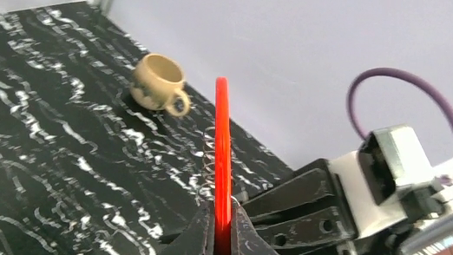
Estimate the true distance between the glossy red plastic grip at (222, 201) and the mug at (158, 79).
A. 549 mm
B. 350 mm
A
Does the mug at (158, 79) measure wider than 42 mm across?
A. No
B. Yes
B
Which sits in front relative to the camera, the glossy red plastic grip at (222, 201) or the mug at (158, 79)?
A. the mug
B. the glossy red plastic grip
B
